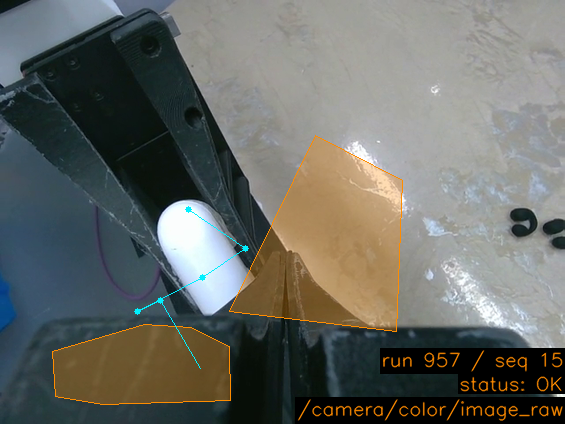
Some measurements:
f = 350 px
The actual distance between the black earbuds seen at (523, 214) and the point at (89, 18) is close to 357 mm.
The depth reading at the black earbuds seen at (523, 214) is 318 mm.
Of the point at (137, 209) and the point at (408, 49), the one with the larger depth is the point at (408, 49).
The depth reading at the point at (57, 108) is 136 mm.
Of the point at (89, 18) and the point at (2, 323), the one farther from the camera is the point at (2, 323).
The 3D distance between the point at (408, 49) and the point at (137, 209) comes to 388 mm.
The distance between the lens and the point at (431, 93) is 387 mm.
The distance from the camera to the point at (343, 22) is 452 mm.
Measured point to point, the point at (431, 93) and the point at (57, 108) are 368 mm apart.
